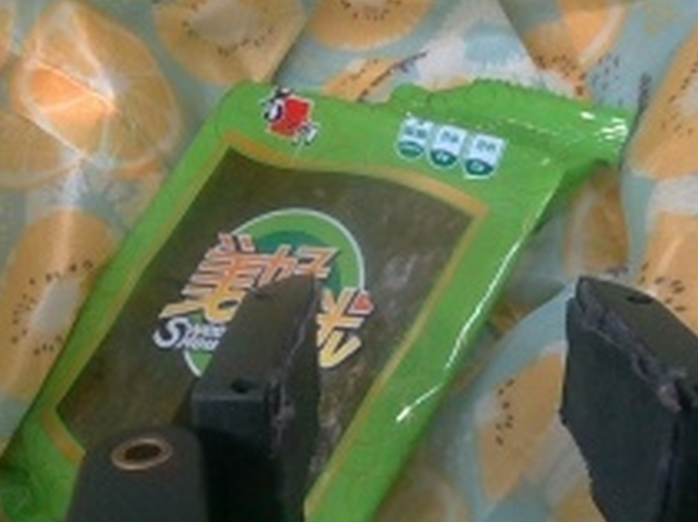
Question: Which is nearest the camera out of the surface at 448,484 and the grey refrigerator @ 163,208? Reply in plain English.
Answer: I can't see the grey refrigerator here.

Question: Range to the surface at 421,404? Reply in plain English.
Answer: The surface at 421,404 lies at roughly 14.7 centimetres from the camera.

Question: Where in the image do you see the cloth, and how far from the camera (in cm)?
Answer: 8,44, 18.8 centimetres

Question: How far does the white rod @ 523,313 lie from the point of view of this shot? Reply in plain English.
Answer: I can't spot any white rod.

